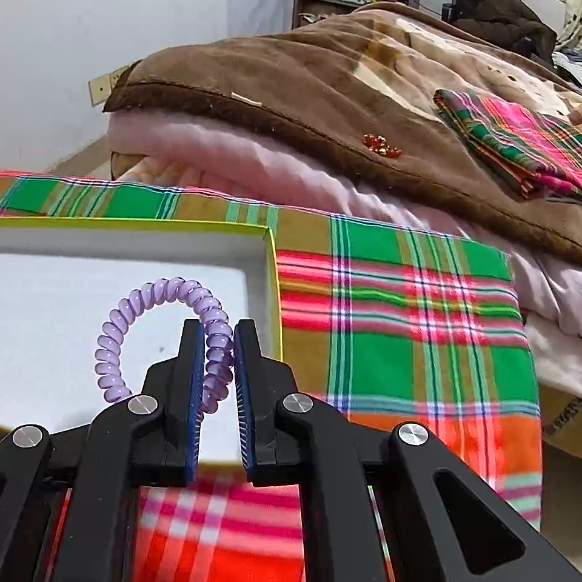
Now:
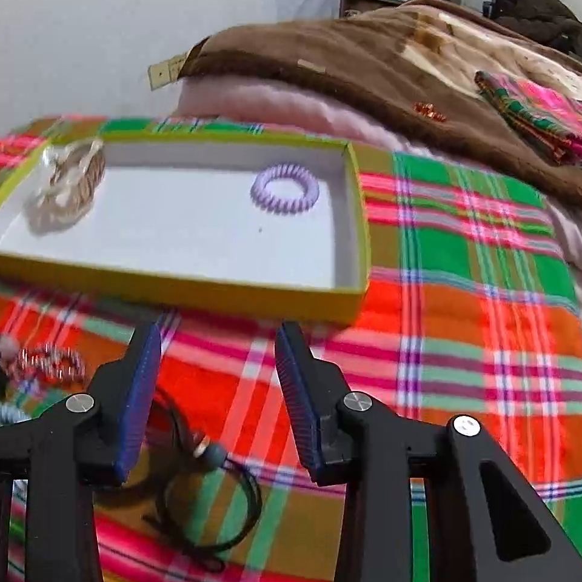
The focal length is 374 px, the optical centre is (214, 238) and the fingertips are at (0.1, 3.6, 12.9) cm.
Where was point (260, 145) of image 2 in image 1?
[167, 233]
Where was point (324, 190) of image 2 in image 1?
[241, 283]
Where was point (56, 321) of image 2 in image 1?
out of view
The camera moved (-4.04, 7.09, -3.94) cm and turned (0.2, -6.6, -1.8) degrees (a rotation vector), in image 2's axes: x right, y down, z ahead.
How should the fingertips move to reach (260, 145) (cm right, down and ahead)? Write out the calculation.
Match in image 1: (167, 233)
Lens distortion: small
Without the rotation = (167, 233) rotated by (-0.2, 6.6, 1.8) degrees = (210, 234)
Disparity in y = 234 − 145 = 89 px
Pixels from centre = 234 − 238 = -4 px
Depth = (focal length × move down − pixels from centre × move ahead) / disparity = (374 × 7.09 − (-4) × (-3.94)) / 89 = (2651.66 − 15.76) / 89 = 2635.9 / 89 = 29.6 cm
Right of the camera ≈ 3.8 cm
Down from the camera ≈ -7.5 cm
Offset = (right, down, depth) − fingertips = (3.8, -7.5, 29.6) − (0.1, 3.6, 12.9) = (3.7, -11.1, 16.7) cm
Between the fingers? no
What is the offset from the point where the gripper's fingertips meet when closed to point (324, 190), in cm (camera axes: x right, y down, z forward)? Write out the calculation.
Match in image 1: (241, 283)
Lens distortion: small
Without the rotation = (241, 283) rotated by (-0.2, 6.6, 1.8) degrees = (283, 287)
Disparity in y = 287 − 190 = 97 px
Pixels from centre = 287 − 238 = 49 px
Depth = (focal length × move down − pixels from centre × move ahead) / disparity = (374 × 7.09 − 49 × (-3.94)) / 97 = (2651.66 − (-193.06)) / 97 = 2844.72 / 97 = 29.3 cm
Right of the camera ≈ 8.9 cm
Down from the camera ≈ -3.9 cm
Offset = (right, down, depth) − fingertips = (8.9, -3.9, 29.3) − (0.1, 3.6, 12.9) = (8.8, -7.5, 16.4) cm
Between the fingers? no
